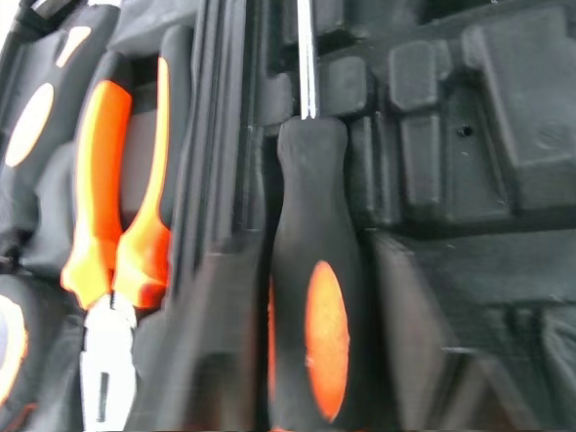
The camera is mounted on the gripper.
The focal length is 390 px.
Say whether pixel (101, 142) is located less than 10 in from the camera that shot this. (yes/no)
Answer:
yes
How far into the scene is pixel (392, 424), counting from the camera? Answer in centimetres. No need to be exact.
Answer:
6 cm
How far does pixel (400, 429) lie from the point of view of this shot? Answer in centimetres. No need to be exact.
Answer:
6 cm
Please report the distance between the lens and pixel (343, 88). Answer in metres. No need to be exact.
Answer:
0.11 m
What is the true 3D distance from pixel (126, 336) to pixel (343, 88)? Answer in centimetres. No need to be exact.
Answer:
10 cm
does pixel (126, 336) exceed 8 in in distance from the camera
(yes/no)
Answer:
no
